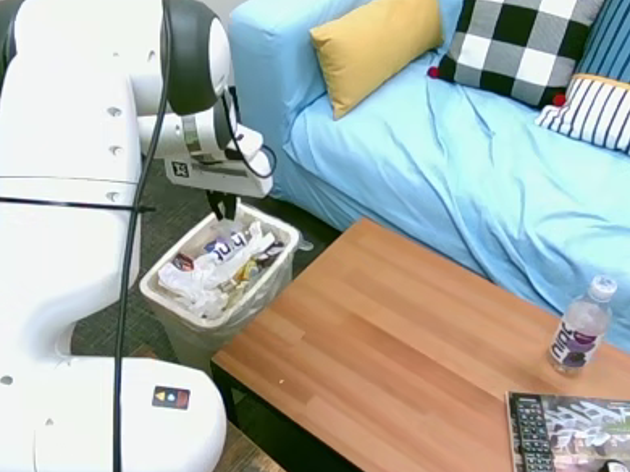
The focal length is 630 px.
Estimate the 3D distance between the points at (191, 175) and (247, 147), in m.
0.141
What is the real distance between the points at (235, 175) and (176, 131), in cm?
19.0
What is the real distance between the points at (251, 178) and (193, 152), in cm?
15.4
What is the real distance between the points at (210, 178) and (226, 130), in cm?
19.9
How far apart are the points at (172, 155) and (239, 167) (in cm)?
14.6
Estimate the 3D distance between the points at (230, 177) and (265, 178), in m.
0.064
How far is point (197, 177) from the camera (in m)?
1.132
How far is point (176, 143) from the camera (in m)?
0.933
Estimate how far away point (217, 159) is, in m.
1.060
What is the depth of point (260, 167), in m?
1.078
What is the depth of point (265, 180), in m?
1.095
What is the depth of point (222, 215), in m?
1.184
